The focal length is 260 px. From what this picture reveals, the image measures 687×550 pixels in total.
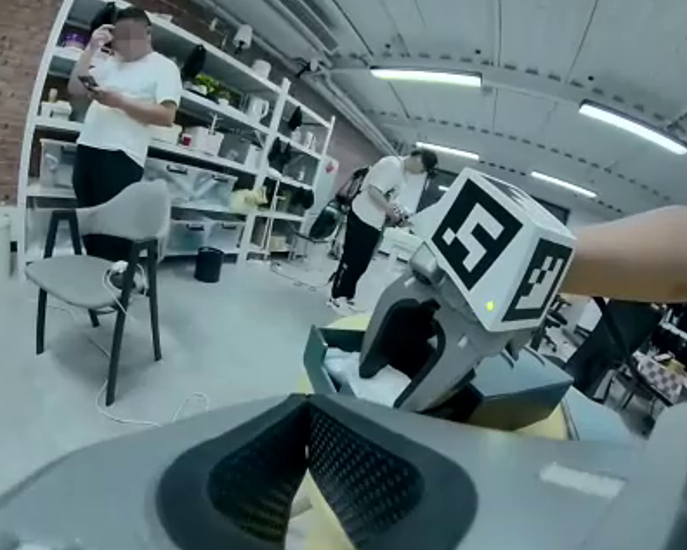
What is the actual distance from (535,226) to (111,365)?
112.2 cm

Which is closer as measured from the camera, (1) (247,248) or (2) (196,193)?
(2) (196,193)

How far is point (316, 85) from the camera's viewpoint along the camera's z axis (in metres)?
3.337

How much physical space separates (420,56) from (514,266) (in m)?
3.667

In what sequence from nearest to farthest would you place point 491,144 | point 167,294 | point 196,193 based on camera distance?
point 167,294 < point 196,193 < point 491,144

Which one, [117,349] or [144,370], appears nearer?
[117,349]

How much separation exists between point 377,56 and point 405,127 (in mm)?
2116

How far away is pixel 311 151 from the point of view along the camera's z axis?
9.994 feet

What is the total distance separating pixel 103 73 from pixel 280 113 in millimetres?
1794

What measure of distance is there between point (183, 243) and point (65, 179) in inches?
40.09

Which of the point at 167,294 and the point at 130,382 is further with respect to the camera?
the point at 167,294

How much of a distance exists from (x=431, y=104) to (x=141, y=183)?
449.8cm

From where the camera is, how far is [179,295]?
5.382 feet

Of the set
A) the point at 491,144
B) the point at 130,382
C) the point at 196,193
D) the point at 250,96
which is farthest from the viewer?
the point at 491,144

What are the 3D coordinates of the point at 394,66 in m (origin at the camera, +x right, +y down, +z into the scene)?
(0.643, -2.300, 2.473)

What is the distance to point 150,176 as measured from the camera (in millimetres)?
1454

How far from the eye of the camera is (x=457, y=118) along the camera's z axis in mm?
4052

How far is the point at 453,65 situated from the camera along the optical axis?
246.2cm

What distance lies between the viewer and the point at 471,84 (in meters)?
2.300

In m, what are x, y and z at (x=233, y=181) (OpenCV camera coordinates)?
(-1.005, -0.879, 2.204)

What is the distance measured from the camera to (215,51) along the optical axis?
151.1 cm

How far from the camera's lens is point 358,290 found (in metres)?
3.004

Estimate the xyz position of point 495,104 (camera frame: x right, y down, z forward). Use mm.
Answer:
(2240, -2375, 3167)
